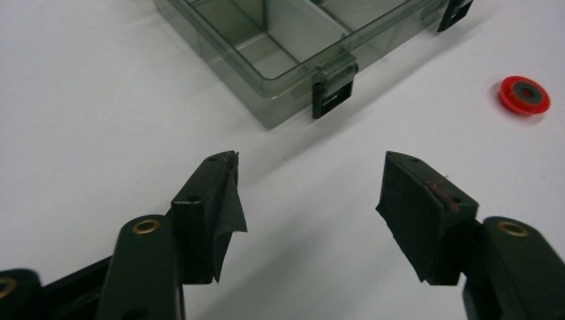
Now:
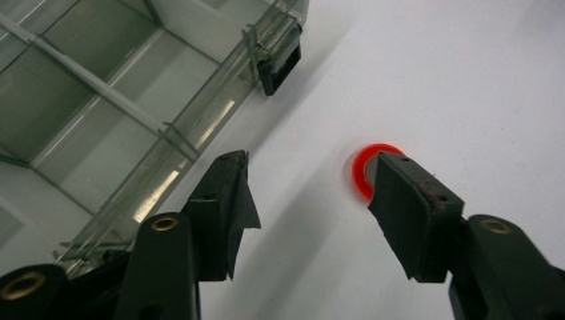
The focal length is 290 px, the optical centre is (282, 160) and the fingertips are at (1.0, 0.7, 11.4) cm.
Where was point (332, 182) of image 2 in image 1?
[480, 95]
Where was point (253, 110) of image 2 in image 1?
[425, 39]
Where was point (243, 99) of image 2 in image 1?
[417, 32]
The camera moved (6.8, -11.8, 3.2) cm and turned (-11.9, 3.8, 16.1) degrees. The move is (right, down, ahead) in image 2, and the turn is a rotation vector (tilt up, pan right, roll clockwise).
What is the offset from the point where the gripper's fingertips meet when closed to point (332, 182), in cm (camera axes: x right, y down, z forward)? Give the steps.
Match in image 1: (480, 95)
Lens distortion: small
Without the rotation = (480, 95) rotated by (11.9, -3.8, -16.1) degrees = (434, -22)
Disparity in y = -22 - 182 = -204 px
Pixels from centre = -22 - 160 = -182 px
Depth = (focal length × move down - pixels from centre × move ahead) / disparity = (290 × (-11.8) - (-182) × 3.2) / (-204) = (-3422 - (-582.4)) / (-204) = -2839.6 / (-204) = 13.9 cm
Right of the camera = (x - centre x) × depth / focal length = (332 - 282) × 13.9 / 290 = 2.4 cm
Down from the camera = (y - centre y) × depth / focal length = (182 - 160) × 13.9 / 290 = 1.1 cm
From the fingertips = (right, down, depth) - fingertips = (2.4, 1.1, 13.9) - (1.0, 0.7, 11.4) = (1.4, 0.4, 2.5) cm
Would the fingertips close on that exact spot? no
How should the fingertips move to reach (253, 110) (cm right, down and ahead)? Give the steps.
Match in image 1: (425, 39)
Lens distortion: small
Without the rotation = (425, 39) rotated by (11.9, -3.8, -16.1) degrees = (368, -72)
Disparity in y = -72 - 110 = -182 px
Pixels from centre = -72 - 160 = -232 px
Depth = (focal length × move down - pixels from centre × move ahead) / disparity = (290 × (-11.8) - (-232) × 3.2) / (-182) = (-3422 - (-742.4)) / (-182) = -2679.6 / (-182) = 14.7 cm
Right of the camera = (x - centre x) × depth / focal length = (253 - 282) × 14.7 / 290 = -1.5 cm
Down from the camera = (y - centre y) × depth / focal length = (110 - 160) × 14.7 / 290 = -2.5 cm
From the fingertips = (right, down, depth) - fingertips = (-1.5, -2.5, 14.7) - (1.0, 0.7, 11.4) = (-2.5, -3.2, 3.3) cm
Would the fingertips close on that exact spot? no
